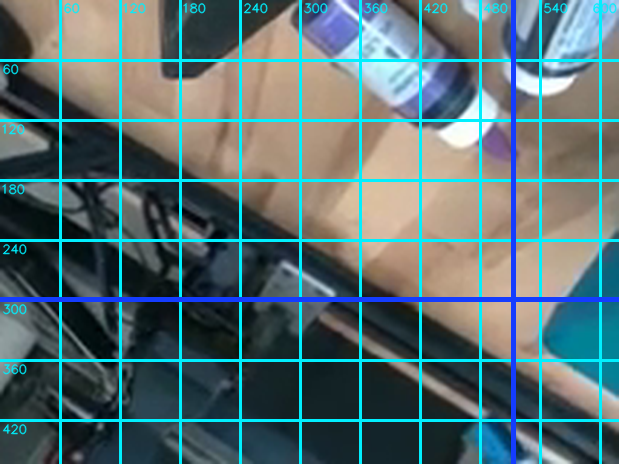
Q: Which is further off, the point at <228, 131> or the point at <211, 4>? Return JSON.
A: {"answer": "point at <228, 131>"}
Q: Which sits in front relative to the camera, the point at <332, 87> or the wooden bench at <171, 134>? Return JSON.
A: {"answer": "point at <332, 87>"}
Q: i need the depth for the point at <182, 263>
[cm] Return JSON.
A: {"answer_cm": 72.3}
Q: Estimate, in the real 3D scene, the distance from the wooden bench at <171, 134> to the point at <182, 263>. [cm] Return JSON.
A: {"answer_cm": 13.0}
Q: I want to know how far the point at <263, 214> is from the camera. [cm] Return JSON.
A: {"answer_cm": 67.1}
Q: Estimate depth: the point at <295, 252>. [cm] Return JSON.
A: {"answer_cm": 67.8}
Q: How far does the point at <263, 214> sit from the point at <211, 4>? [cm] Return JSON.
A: {"answer_cm": 58.8}
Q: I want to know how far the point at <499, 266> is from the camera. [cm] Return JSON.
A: {"answer_cm": 56.5}
